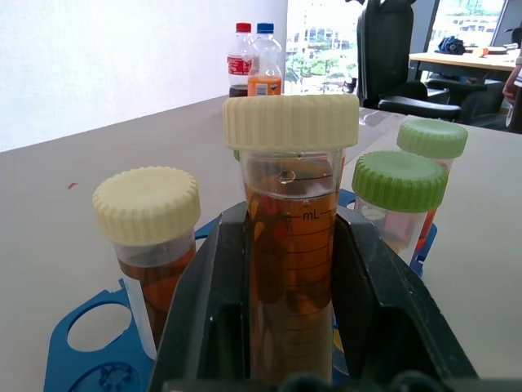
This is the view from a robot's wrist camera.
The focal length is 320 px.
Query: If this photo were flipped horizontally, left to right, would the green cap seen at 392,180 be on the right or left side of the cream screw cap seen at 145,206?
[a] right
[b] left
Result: b
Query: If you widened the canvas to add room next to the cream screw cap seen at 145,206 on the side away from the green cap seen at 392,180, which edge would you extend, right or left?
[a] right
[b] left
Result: b
